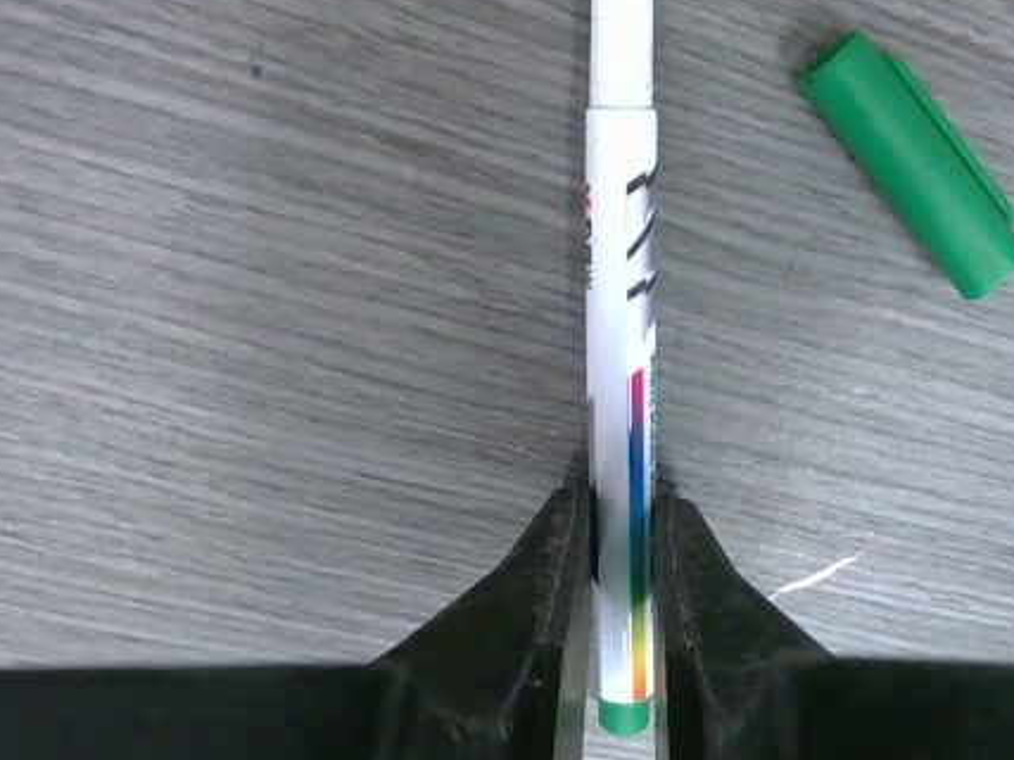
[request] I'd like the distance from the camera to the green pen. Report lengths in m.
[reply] 0.133
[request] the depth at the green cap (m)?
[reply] 0.132
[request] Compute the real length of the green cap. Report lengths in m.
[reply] 0.042
